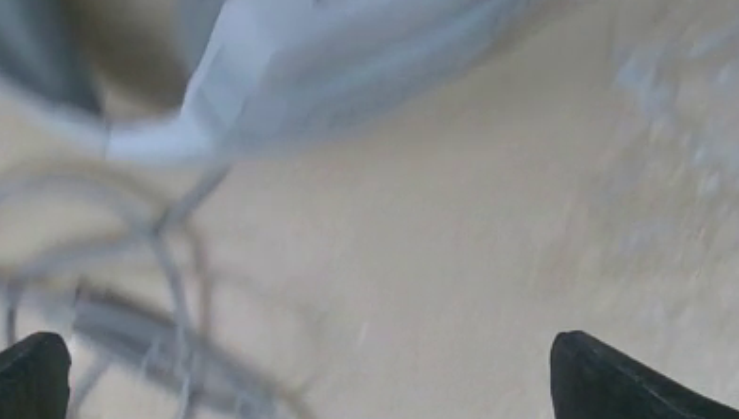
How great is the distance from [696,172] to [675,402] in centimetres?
18.3

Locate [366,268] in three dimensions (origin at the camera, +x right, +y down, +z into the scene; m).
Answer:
(-0.002, 0.022, 0.298)

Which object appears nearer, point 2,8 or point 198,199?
point 2,8

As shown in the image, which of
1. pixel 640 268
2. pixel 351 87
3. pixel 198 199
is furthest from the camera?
pixel 198 199

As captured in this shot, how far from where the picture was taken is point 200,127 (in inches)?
9.09

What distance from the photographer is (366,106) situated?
0.24 m

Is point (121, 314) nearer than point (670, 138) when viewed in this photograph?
No

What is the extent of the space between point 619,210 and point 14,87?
0.654 feet

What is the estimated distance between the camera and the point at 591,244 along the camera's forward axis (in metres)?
0.28

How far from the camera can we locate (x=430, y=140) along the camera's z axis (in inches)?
11.32

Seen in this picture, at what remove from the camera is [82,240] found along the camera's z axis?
0.32 metres

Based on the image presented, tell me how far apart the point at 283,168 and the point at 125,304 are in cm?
8.6

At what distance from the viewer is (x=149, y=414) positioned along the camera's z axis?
323 mm

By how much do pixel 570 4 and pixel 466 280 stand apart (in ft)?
0.32

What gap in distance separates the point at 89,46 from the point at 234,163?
0.07 meters

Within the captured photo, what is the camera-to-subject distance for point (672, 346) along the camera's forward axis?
0.925ft

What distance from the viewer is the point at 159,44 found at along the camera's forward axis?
0.987 feet

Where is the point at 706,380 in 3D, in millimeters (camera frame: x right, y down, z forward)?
(114, 58, 282)

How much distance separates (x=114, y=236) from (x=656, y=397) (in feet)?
0.81

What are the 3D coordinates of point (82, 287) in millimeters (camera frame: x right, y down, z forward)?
(-116, 31, 320)

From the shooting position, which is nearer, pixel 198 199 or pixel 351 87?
pixel 351 87

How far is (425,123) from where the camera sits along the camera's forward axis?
0.943ft

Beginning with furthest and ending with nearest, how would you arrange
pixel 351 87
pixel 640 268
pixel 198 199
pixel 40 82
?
pixel 198 199
pixel 640 268
pixel 40 82
pixel 351 87
